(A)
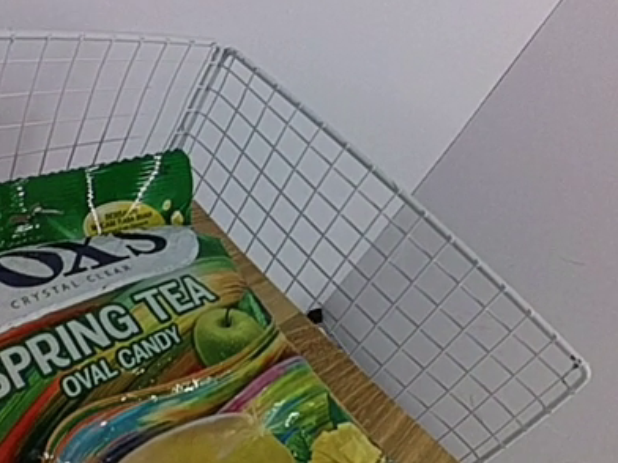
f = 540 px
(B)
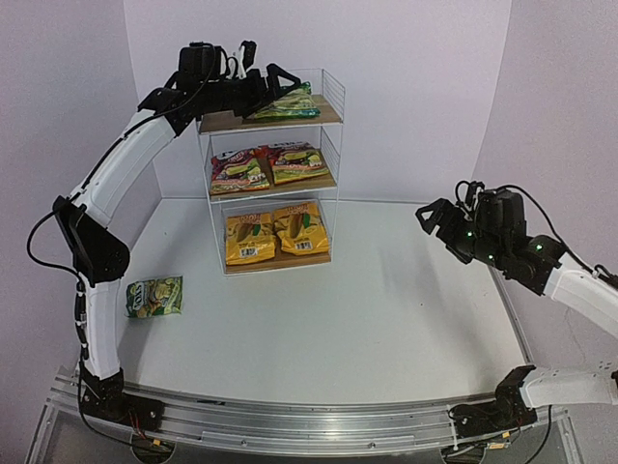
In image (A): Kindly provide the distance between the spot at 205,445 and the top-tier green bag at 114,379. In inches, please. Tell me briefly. About 1.1 inches.
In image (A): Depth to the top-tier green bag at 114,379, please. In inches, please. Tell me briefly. Somewhere near 5.0 inches.
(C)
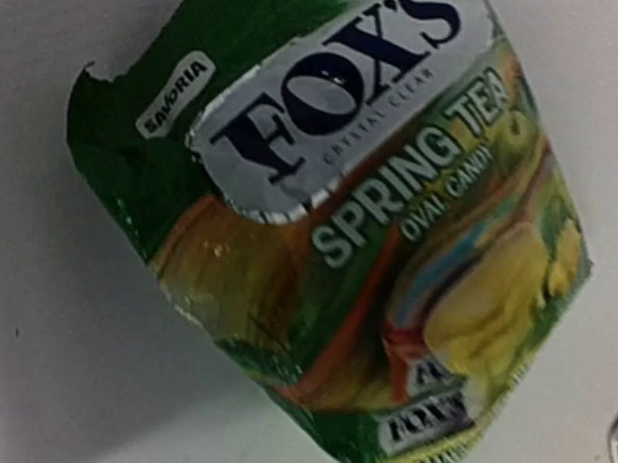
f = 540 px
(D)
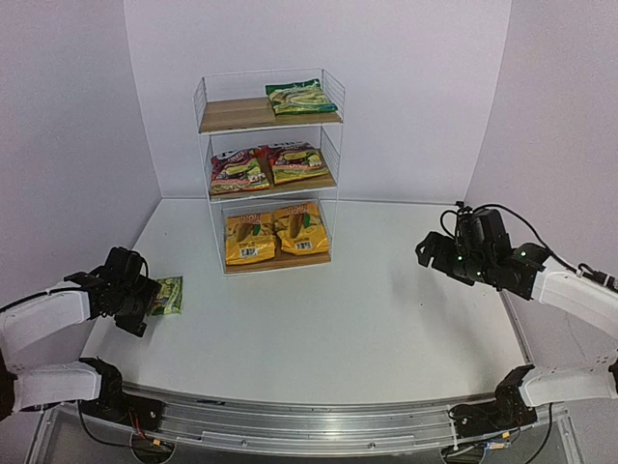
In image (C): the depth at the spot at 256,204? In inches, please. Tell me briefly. Approximately 4.5 inches.
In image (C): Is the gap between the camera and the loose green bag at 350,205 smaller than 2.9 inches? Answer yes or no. no
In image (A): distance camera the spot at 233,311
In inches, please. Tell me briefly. Estimated at 6.2 inches.
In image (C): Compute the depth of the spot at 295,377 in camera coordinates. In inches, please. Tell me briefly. Roughly 4.7 inches from the viewpoint.
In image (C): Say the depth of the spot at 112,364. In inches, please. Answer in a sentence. The camera is 5.1 inches from the spot at 112,364.
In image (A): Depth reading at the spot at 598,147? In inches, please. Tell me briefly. Estimated at 24.3 inches.
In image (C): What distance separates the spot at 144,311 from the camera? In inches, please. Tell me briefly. Roughly 5.2 inches from the viewpoint.
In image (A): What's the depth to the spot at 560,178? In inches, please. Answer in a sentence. It's about 25.8 inches away.
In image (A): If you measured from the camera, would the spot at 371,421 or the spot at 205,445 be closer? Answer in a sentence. The spot at 205,445 is in front.
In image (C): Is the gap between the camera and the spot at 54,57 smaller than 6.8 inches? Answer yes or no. yes
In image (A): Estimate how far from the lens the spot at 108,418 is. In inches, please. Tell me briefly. Depth: 4.8 inches.
